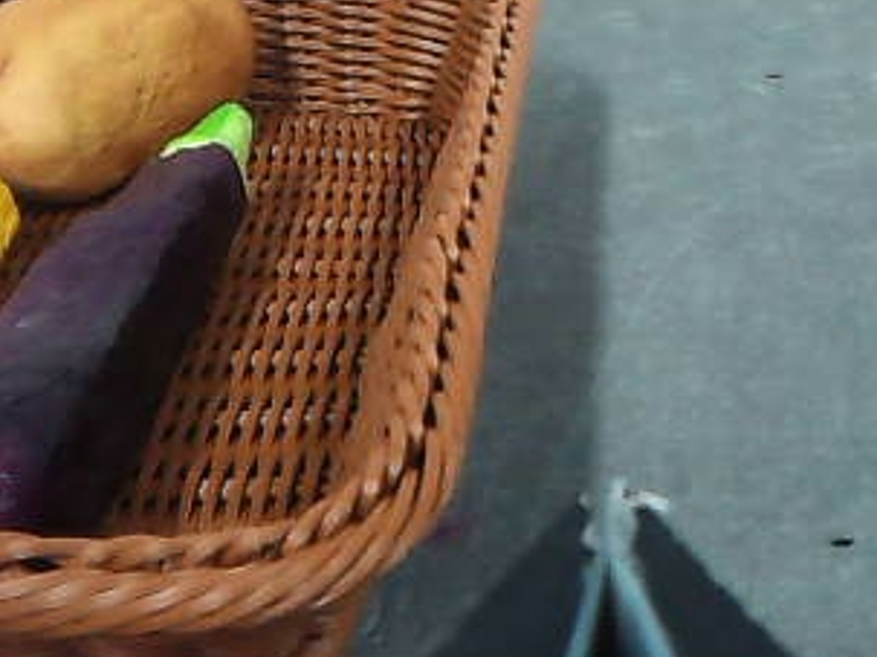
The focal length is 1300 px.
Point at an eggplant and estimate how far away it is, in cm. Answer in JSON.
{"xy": [24, 432], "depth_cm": 24.7}
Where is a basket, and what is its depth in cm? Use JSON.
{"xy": [314, 426], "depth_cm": 31.4}
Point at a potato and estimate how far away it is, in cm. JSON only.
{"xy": [73, 79], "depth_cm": 35.7}
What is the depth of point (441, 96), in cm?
42.9
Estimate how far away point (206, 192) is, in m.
0.329
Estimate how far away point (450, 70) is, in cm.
42.6
